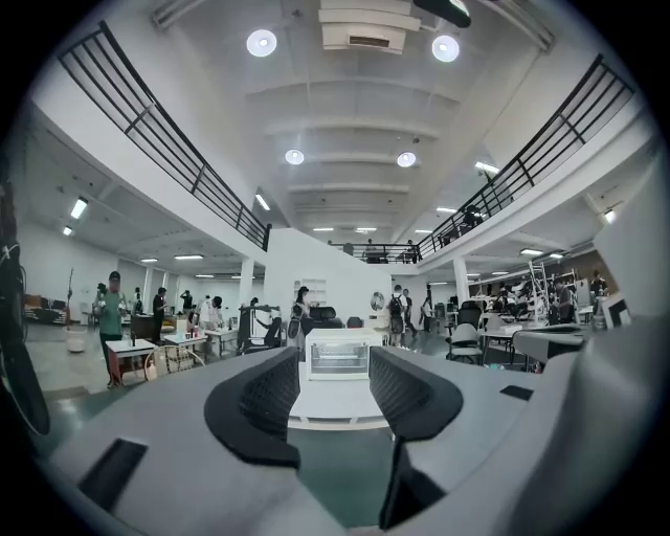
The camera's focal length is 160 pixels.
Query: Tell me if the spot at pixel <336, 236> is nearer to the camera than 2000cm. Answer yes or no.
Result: yes
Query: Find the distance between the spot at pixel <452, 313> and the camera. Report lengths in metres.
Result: 7.193m
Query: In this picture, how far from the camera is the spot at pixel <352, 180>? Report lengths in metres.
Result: 6.410m
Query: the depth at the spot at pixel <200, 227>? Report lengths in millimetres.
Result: 2279mm
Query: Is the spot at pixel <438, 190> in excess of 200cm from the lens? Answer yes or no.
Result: yes
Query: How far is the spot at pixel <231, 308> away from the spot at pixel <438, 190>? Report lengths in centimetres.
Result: 1029.4cm
